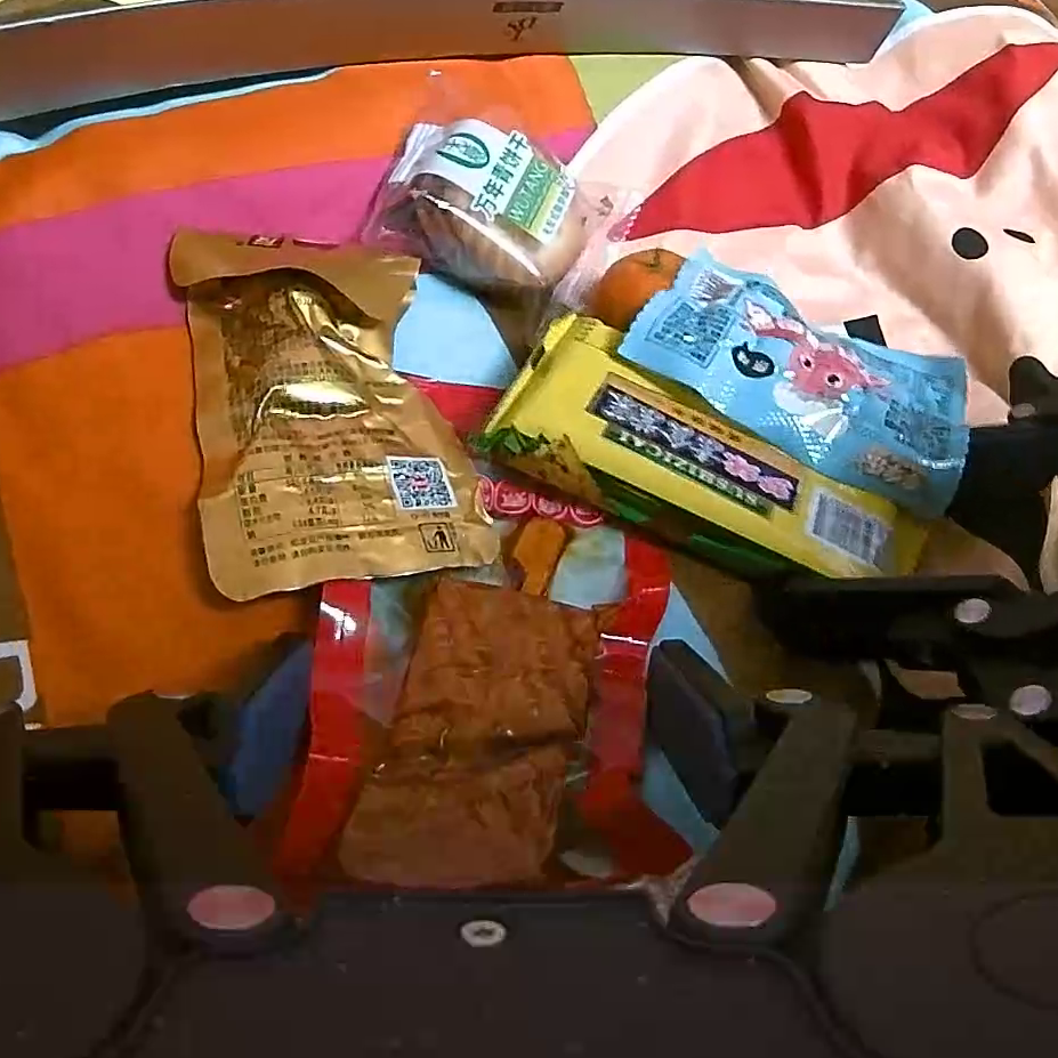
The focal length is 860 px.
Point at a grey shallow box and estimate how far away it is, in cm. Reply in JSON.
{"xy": [429, 33], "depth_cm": 24.4}
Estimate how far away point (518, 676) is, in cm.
15.2
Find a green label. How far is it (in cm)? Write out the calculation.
Position in the image: (493, 204)
Endpoints: (439, 140), (567, 212)
Span in the image = √((567 - 439)² + (212 - 140)²) = 147 px
True span ≈ 4.1 cm
Distance from the camera = focal length · true span / span in the image = 860 · 4.1 / 147 = 24.0 cm
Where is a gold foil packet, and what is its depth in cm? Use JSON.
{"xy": [307, 420], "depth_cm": 18.4}
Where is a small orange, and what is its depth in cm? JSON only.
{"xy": [639, 279], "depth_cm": 22.2}
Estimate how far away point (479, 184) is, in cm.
22.3
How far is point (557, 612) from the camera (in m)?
0.165
